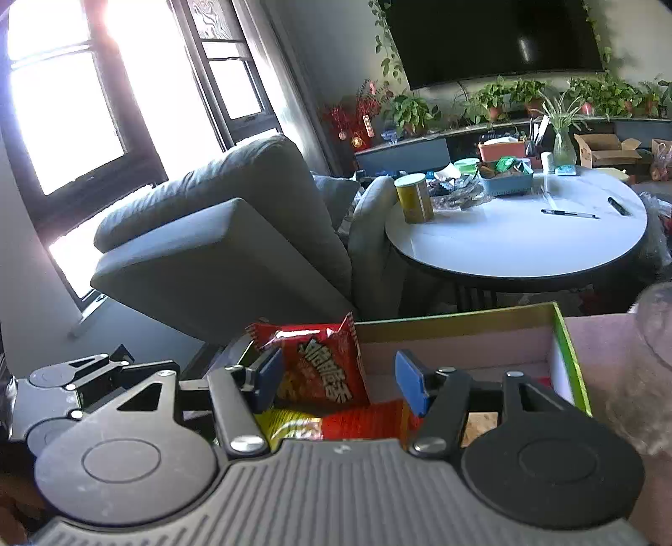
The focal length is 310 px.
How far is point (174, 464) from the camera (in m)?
0.042
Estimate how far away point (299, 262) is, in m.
0.530
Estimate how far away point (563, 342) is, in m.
0.176
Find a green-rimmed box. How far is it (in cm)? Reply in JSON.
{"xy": [486, 344], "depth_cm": 23.1}
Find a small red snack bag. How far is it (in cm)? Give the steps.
Pixel: (323, 363)
Edges: (303, 324), (311, 403)
Apparent span = sqrt((311 - 303)^2 + (403 - 324)^2) = 79 px
Physical span ≈ 7.0 cm
Depth = focal length * physical span / apparent span = 310 * 7.0 / 79 = 27.5 cm
